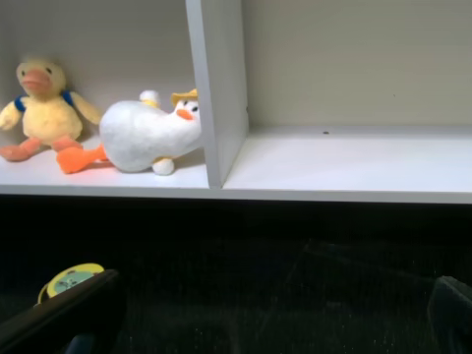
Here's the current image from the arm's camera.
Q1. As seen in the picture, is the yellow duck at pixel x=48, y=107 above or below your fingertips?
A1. above

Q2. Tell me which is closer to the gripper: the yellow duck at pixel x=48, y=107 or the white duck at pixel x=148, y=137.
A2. the white duck

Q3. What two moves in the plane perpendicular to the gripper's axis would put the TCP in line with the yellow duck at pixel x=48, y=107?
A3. 294 mm left, 36 mm down

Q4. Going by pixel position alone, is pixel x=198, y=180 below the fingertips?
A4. no

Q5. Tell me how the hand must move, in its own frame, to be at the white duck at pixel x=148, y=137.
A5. 138 mm left, 45 mm down, 240 mm forward

